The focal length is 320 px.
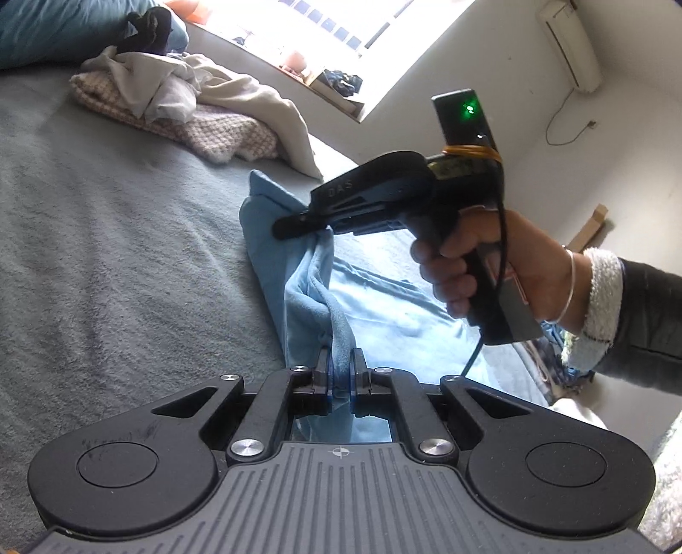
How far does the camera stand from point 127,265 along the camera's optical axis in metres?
0.198

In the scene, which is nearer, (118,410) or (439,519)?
(439,519)

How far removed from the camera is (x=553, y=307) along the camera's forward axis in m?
0.192

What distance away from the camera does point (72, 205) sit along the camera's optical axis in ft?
0.619

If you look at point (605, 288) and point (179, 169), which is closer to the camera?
point (605, 288)

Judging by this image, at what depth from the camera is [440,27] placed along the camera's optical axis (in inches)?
57.67

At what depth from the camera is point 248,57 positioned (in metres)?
1.331

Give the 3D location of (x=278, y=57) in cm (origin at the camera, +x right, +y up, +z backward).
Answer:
(-42.5, 148.9, -172.2)

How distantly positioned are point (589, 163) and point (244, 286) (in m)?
2.459

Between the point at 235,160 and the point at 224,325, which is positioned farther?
the point at 235,160

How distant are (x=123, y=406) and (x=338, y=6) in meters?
2.684

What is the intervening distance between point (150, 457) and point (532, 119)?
272.9 cm

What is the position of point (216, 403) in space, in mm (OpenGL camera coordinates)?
(-34, -33, -76)

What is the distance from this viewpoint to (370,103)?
1.750m

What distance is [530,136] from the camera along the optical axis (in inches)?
79.38

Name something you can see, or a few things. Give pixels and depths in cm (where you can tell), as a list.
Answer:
- grey bedspread (119, 238): 20.8 cm
- light blue garment (307, 290)

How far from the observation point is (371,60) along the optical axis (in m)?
2.001

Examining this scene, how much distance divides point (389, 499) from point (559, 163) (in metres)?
2.600
